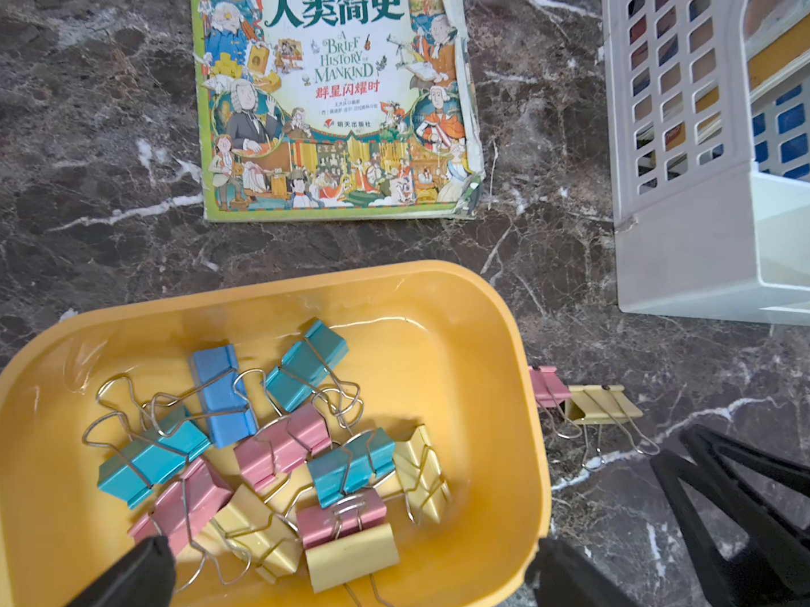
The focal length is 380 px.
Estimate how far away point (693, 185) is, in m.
0.25
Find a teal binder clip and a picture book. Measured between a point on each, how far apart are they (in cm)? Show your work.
Teal binder clip: pixel (347, 467), depth ≈ 22.1 cm
Picture book: pixel (339, 127), depth ≈ 25.3 cm
Difference in the image plane ≈ 20.0 cm
Depth difference = 25.3 − 22.1 = 3.2 cm
Straight-line distance = √(difference in the image plane² + depth difference²) = √(20.0² + 3.2²) = 20.3 cm
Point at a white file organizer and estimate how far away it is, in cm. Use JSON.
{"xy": [739, 244], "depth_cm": 22.6}
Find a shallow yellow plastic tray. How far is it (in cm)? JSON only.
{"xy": [438, 367], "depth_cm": 25.7}
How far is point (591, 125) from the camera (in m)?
0.31
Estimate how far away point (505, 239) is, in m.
0.28
